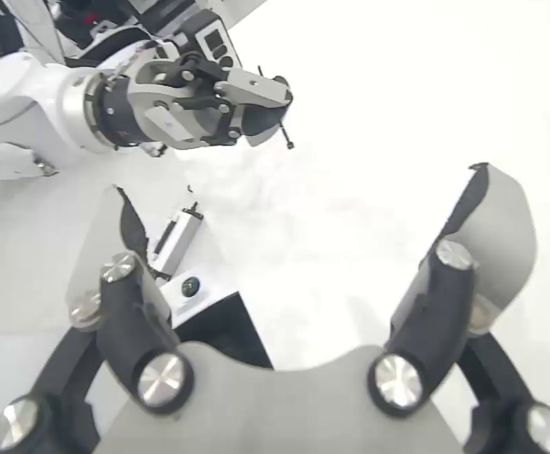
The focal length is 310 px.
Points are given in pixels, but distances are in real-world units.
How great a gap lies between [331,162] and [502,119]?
0.628ft

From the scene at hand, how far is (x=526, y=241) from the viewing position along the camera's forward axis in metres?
0.076

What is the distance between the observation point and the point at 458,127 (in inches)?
11.71

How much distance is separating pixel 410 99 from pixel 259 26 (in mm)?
344

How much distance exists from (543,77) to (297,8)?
401 mm

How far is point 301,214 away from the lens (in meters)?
0.363

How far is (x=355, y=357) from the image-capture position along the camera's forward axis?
0.067 metres

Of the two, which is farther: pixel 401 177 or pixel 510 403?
pixel 401 177

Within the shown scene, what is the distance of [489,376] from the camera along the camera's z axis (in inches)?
3.16

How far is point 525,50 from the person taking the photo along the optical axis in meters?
0.279

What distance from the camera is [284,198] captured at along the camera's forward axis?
1.249 ft

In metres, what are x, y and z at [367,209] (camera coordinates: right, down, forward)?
(0.102, -0.021, 0.326)

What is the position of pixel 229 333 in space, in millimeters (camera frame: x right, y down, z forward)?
(-90, 213, 715)

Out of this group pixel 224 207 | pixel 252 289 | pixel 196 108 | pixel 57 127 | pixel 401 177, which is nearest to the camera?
pixel 196 108

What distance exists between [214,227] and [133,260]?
331mm

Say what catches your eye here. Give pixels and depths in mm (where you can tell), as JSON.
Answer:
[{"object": "zip tie", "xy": [288, 141]}, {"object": "desk", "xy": [463, 65], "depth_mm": 310}]

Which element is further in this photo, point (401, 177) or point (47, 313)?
point (47, 313)

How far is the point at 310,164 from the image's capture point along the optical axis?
377 millimetres
